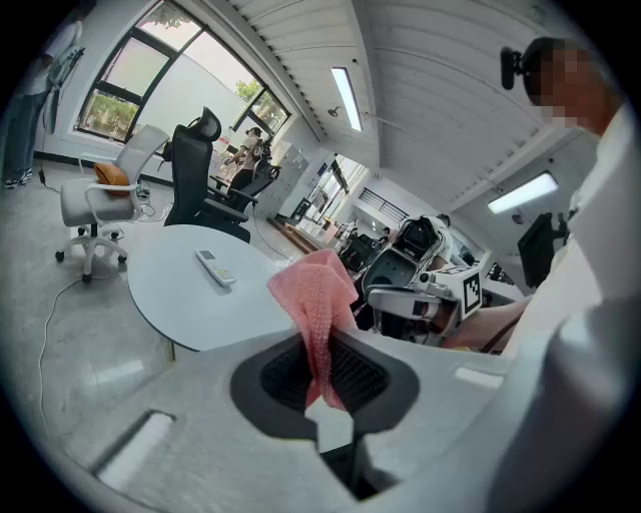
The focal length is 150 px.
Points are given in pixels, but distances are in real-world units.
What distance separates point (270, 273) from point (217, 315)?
0.28m

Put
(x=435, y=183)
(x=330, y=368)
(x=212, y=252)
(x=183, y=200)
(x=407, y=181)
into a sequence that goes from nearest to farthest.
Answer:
(x=330, y=368) → (x=212, y=252) → (x=183, y=200) → (x=435, y=183) → (x=407, y=181)

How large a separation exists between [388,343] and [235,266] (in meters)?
0.48

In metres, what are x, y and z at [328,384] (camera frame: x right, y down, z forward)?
(0.006, 0.099, 0.093)

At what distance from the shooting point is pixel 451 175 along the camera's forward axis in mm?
2065

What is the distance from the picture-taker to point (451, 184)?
2250mm

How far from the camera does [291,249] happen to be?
3.15 m

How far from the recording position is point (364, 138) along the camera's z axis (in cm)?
290.9

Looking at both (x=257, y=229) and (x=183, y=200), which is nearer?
(x=183, y=200)

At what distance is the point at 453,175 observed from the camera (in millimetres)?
2015

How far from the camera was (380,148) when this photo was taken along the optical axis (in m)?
2.67

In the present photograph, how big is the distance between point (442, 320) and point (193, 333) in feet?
1.33

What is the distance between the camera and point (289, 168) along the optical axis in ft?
10.91

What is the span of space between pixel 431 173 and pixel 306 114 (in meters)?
3.13

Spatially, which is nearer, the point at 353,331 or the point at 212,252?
the point at 353,331

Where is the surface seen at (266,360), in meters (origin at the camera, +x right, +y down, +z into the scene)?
(-0.025, 0.050, 0.060)

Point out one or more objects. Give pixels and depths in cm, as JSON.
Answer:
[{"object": "remote", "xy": [216, 266], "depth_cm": 36.5}, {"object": "cloth", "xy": [318, 300], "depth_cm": 9.9}]

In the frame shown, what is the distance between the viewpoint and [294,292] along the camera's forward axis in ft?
0.33
